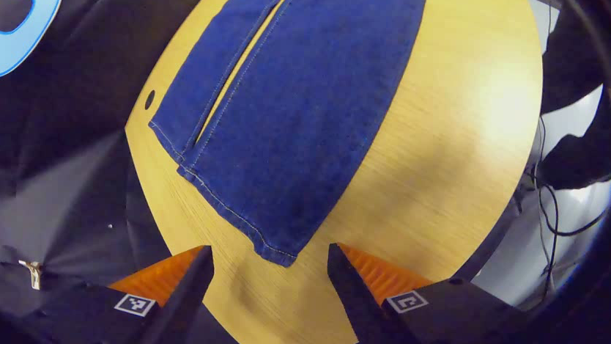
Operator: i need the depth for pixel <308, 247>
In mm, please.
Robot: 171 mm.
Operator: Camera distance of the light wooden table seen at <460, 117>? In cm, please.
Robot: 12.9 cm.
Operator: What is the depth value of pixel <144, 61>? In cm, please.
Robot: 42.6 cm.
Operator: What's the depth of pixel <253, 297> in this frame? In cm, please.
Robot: 18.3 cm.
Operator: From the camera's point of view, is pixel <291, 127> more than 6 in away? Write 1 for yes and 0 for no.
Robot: 1
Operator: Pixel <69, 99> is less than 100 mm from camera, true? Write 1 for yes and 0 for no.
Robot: 0
